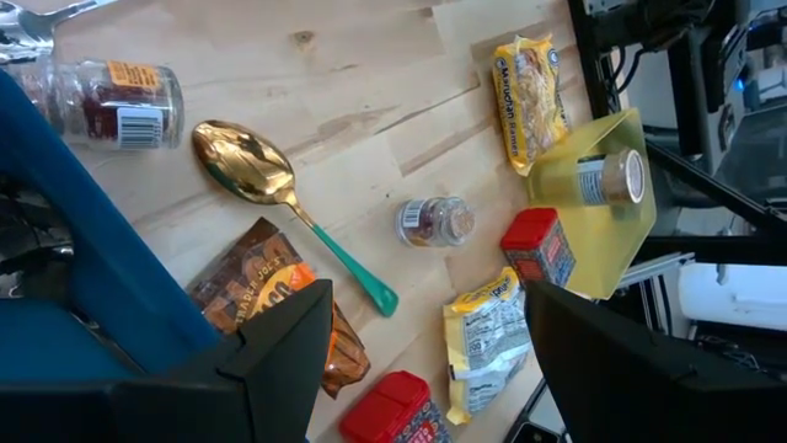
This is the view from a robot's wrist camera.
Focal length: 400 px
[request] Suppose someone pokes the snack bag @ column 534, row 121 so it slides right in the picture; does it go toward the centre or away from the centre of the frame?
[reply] away from the centre
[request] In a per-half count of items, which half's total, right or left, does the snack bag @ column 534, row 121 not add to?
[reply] left
